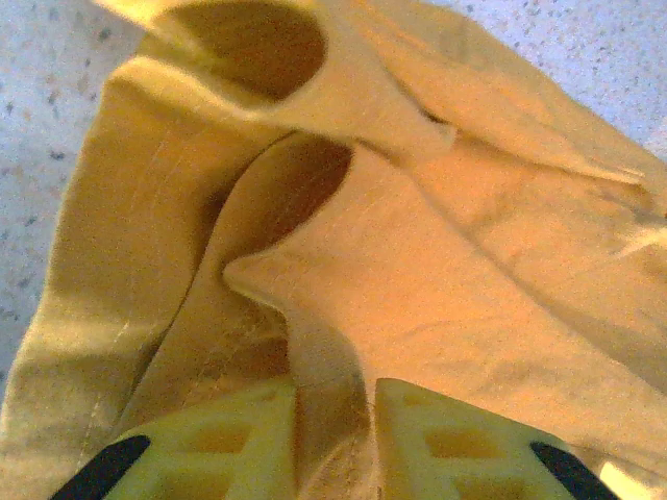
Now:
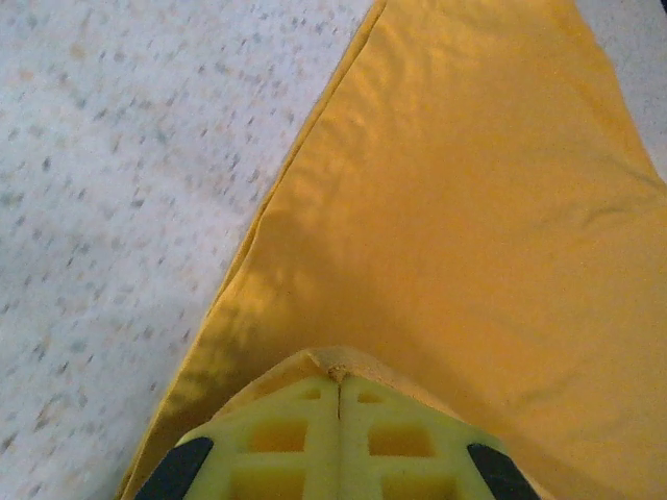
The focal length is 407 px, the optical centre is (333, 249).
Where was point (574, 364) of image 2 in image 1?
out of view
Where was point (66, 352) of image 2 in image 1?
out of view
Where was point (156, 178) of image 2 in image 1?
out of view
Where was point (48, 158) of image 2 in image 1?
out of view
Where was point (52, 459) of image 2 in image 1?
out of view
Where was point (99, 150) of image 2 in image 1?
out of view
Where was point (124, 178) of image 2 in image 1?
out of view
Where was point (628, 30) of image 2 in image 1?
out of view
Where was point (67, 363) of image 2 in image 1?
out of view
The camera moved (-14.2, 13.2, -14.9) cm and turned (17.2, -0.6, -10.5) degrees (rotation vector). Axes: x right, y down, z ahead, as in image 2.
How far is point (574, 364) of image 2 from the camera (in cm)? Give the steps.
In image 1: out of view, so can't triangulate
Depth ≈ 30.0 cm
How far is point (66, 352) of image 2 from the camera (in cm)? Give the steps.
In image 1: out of view, so can't triangulate
Depth ≈ 12.9 cm
